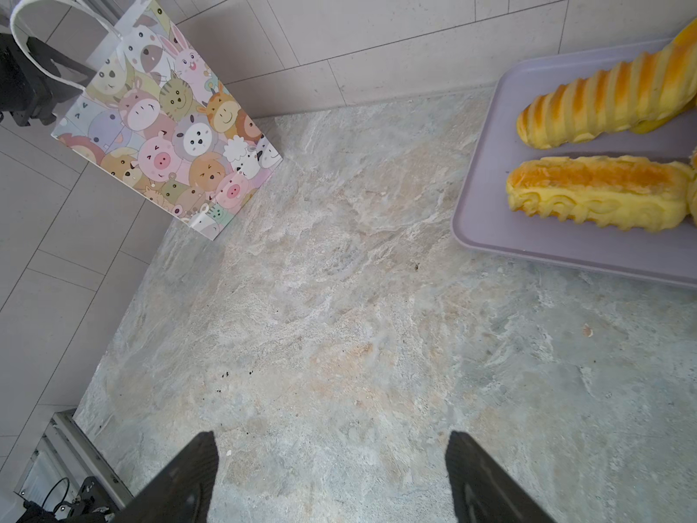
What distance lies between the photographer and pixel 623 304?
0.289 metres

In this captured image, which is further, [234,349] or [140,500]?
[234,349]

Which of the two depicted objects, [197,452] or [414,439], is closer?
[197,452]

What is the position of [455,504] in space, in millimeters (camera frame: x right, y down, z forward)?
(31, 66, 83)

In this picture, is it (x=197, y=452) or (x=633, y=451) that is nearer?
(x=197, y=452)

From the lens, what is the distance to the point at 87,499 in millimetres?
425

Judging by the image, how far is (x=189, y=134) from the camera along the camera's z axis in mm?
465

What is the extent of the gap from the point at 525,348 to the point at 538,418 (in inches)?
2.36

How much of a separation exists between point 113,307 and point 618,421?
86.9 cm

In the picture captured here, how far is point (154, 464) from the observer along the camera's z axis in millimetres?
421

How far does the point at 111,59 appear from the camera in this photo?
0.374 meters

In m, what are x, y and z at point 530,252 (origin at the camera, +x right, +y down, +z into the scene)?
(0.200, -0.007, 0.341)

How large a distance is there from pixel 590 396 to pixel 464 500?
0.877 feet

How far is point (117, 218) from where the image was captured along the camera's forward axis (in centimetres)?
63.5

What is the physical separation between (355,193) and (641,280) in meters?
0.341

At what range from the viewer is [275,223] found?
529 millimetres

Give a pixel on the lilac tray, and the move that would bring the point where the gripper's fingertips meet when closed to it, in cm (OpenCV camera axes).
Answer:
(560, 253), offset (23.0, -6.3, 23.7)

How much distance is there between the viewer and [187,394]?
45.1 cm
